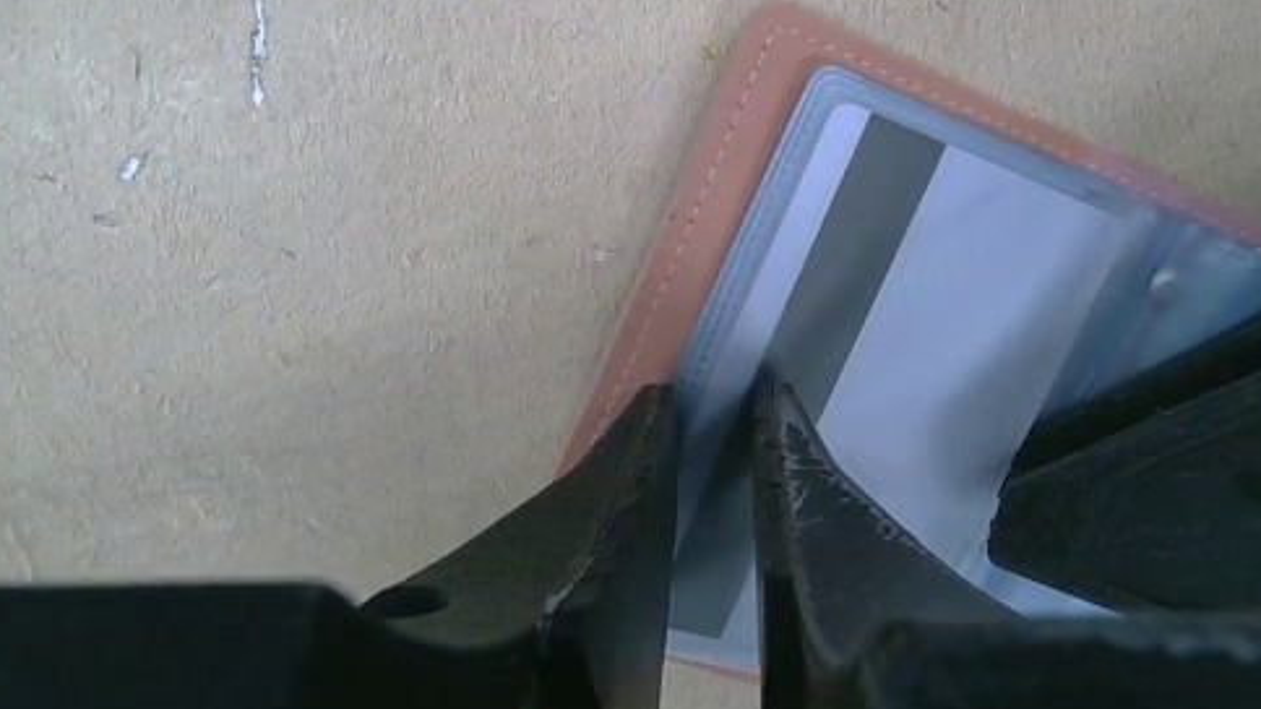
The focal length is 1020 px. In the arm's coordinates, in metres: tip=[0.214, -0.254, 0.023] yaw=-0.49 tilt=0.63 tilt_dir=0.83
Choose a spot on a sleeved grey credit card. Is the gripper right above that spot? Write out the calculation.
Sleeved grey credit card: pixel (944, 280)
Spot straight below the gripper: (709, 382)
Gap right in the picture ≈ 0.037 m
Gap up in the picture ≈ 0.015 m
Picture right, in the arm's axes = (cos(yaw), sin(yaw)) = (cos(-0.49), sin(-0.49)) = (0.882, -0.471)
Picture up, in the arm's axes = (-sin(yaw), cos(yaw)) = (0.471, 0.882)
Move = gap right × picture right + gap up × picture up = 0.037 × (0.882, -0.471) + 0.015 × (0.471, 0.882) = (0.040, -0.004) m
New position = tip + move = (0.214, -0.254) + (0.040, -0.004) = (0.254, -0.258) m
Length of the move = √(0.040² + (-0.004)²) = 0.040 m
Lined up (within 0.02 m)? 0.040 ≥ 0.02, so no
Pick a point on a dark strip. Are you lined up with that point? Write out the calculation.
Dark strip: pixel (874, 207)
Spot straight below the gripper: (709, 382)
Gap right in the picture ≈ 0.025 m
Gap up in the picture ≈ 0.027 m
Picture right, in the arm's axes = (cos(yaw), sin(yaw)) = (cos(-0.49), sin(-0.49)) = (0.882, -0.471)
Picture up, in the arm's axes = (-sin(yaw), cos(yaw)) = (0.471, 0.882)
Move = gap right × picture right + gap up × picture up = 0.025 × (0.882, -0.471) + 0.027 × (0.471, 0.882) = (0.035, 0.012) m
New position = tip + move = (0.214, -0.254) + (0.035, 0.012) = (0.249, -0.242) m
Length of the move = √(0.035² + 0.012²) = 0.037 m
Lined up (within 0.02 m)? 0.037 ≥ 0.02, so no
